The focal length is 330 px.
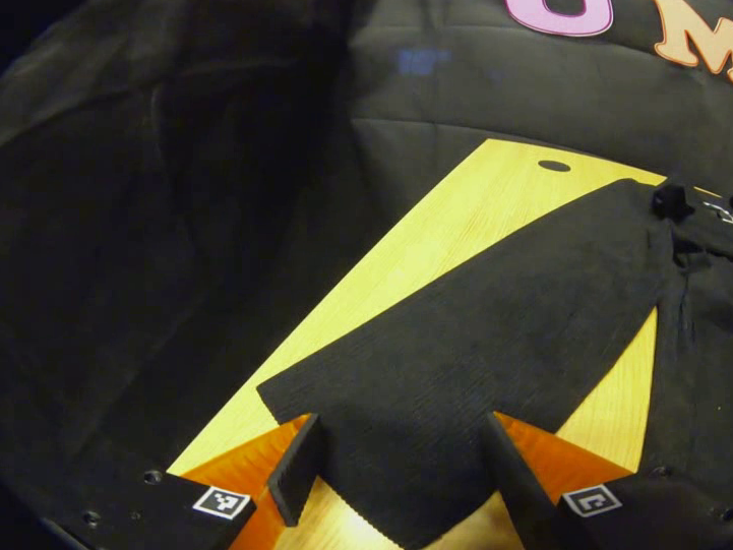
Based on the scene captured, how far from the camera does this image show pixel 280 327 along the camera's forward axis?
27.45 inches

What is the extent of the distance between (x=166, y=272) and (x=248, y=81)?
37.9 centimetres

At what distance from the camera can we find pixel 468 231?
0.27 metres

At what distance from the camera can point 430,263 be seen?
9.49 inches

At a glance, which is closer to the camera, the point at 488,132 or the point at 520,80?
the point at 520,80

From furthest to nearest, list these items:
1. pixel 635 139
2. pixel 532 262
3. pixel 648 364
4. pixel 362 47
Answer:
pixel 362 47, pixel 635 139, pixel 532 262, pixel 648 364

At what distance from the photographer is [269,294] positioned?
670 mm

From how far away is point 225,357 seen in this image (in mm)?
545

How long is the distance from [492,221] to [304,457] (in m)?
0.27

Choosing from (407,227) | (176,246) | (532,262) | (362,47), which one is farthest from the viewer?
(362,47)

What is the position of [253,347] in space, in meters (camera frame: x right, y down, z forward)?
(-0.235, 0.165, 0.621)

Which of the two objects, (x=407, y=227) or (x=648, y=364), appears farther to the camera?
(x=407, y=227)

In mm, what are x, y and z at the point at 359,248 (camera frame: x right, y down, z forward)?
(-23, -92, 988)

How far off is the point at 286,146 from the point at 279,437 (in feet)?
2.10

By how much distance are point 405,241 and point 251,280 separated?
420 mm

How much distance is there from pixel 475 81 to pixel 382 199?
48.9cm

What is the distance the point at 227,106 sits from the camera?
1.374 feet

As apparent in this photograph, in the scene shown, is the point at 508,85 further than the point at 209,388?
Yes

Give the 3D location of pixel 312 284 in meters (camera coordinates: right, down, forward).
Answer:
(-0.136, 0.025, 0.801)

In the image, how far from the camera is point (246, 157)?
0.51m

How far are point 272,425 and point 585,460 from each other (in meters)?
0.14

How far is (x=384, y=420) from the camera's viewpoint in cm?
14.2

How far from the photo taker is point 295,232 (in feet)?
2.39
